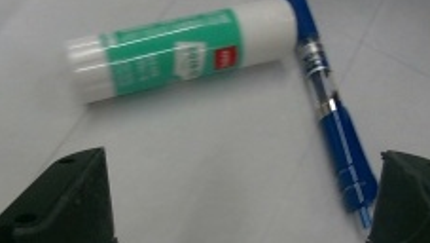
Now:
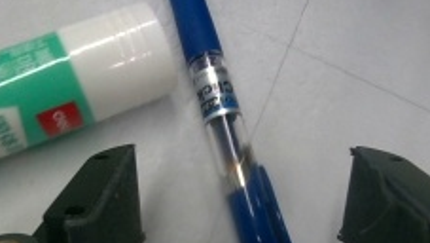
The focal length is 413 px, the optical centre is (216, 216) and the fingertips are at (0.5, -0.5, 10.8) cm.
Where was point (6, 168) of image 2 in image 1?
[177, 93]
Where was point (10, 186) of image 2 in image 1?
[180, 104]
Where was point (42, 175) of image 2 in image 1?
[201, 101]
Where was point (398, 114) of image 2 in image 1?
out of view
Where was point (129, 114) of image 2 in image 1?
[259, 68]
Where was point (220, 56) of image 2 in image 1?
[318, 37]
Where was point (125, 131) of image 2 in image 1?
[255, 80]
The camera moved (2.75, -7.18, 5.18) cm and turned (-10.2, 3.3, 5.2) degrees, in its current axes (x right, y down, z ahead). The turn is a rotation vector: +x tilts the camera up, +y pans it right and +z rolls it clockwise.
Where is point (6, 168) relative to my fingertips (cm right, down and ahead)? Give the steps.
Same point in image 1: (177, 93)
Lens distortion: small
Corrected for the turn = (177, 93) rotated by (10.2, -3.3, -5.2) degrees = (134, 12)
Shift in y = 12 - 168 = -156 px
Pixels from centre = 12 - 216 = -204 px
Depth = (focal length * move down - pixels from centre * move ahead) / shift = (413 * (-7.18) - (-204) * 5.18) / (-156) = (-2965.34 - (-1056.72)) / (-156) = -1908.62 / (-156) = 12.2 cm
Right of the camera = (x - centre x) * depth / focal length = (6 - 216) * 12.2 / 413 = -6.2 cm
Down from the camera = (y - centre y) * depth / focal length = (168 - 216) * 12.2 / 413 = -1.4 cm
Offset = (right, down, depth) - fingertips = (-6.2, -1.4, 12.2) - (0.5, -0.5, 10.8) = (-6.7, -0.9, 1.4) cm
Between the fingers? no
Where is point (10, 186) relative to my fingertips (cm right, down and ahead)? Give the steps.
Same point in image 1: (180, 104)
Lens distortion: small
Corrected for the turn = (180, 104) rotated by (10.2, -3.3, -5.2) degrees = (138, 24)
Shift in y = 24 - 186 = -162 px
Pixels from centre = 24 - 216 = -192 px
Depth = (focal length * move down - pixels from centre * move ahead) / shift = (413 * (-7.18) - (-192) * 5.18) / (-162) = (-2965.34 - (-994.56)) / (-162) = -1970.78 / (-162) = 12.2 cm
Right of the camera = (x - centre x) * depth / focal length = (10 - 216) * 12.2 / 413 = -6.1 cm
Down from the camera = (y - centre y) * depth / focal length = (186 - 216) * 12.2 / 413 = -0.9 cm
Offset = (right, down, depth) - fingertips = (-6.1, -0.9, 12.2) - (0.5, -0.5, 10.8) = (-6.6, -0.4, 1.4) cm
Between the fingers? no
